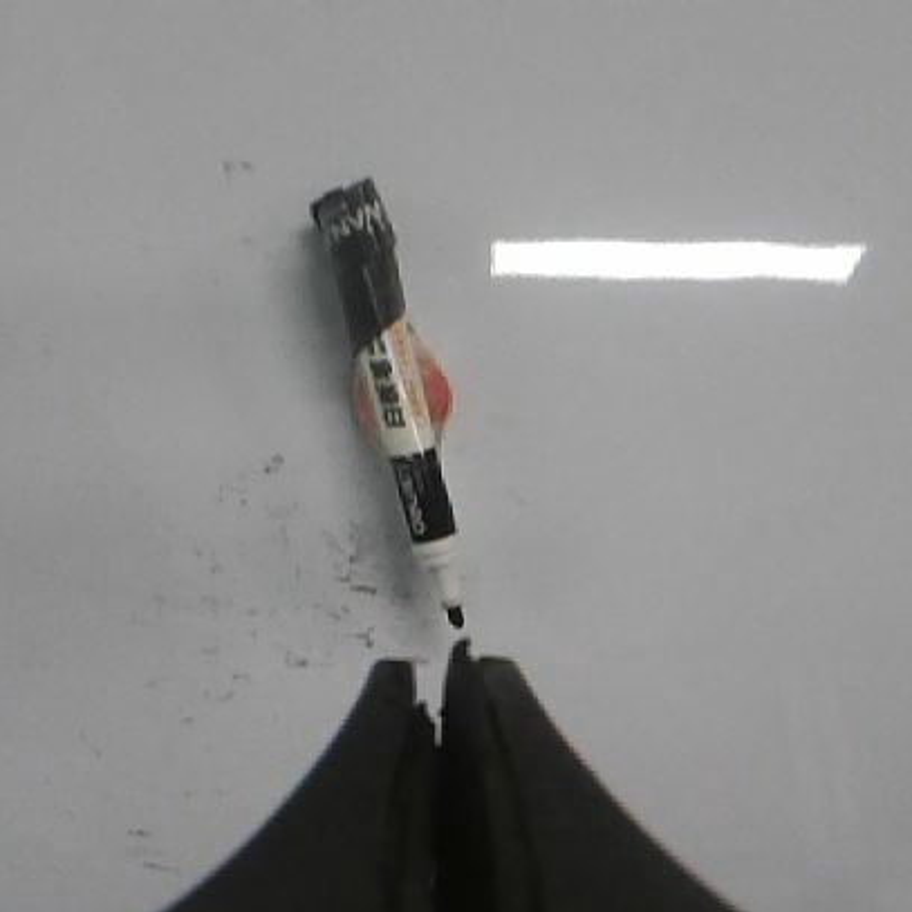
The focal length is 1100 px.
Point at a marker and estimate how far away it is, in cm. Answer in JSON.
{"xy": [350, 218], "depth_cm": 30.7}
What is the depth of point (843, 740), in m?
0.368
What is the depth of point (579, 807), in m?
0.089
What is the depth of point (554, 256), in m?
0.337
